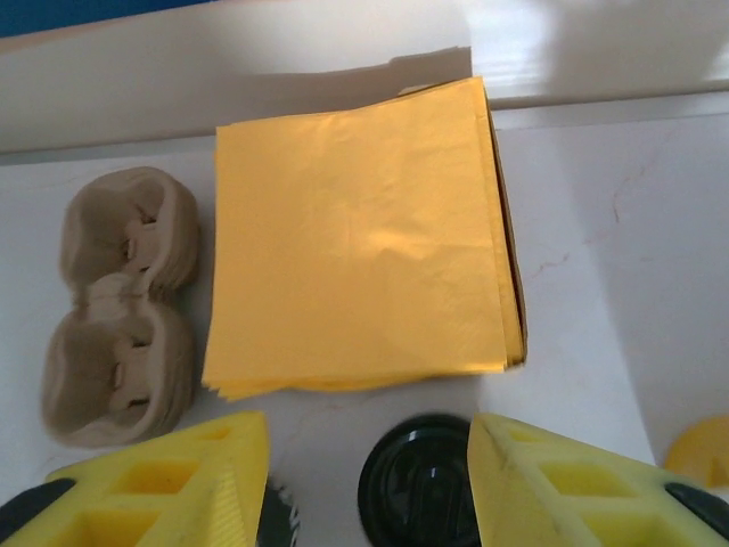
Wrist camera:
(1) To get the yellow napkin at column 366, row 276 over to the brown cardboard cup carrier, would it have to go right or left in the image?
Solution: Left.
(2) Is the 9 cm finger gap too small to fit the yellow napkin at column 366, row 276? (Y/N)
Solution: Y.
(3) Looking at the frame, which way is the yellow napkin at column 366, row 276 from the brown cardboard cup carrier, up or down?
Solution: Up.
